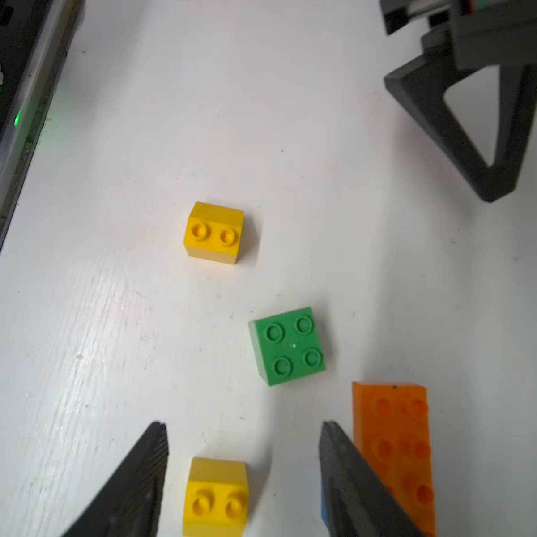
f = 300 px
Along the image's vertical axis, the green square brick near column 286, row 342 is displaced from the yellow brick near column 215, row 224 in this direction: down.
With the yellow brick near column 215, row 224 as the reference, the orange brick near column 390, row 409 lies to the right in the picture.
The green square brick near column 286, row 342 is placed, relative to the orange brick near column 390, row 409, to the left in this shot.
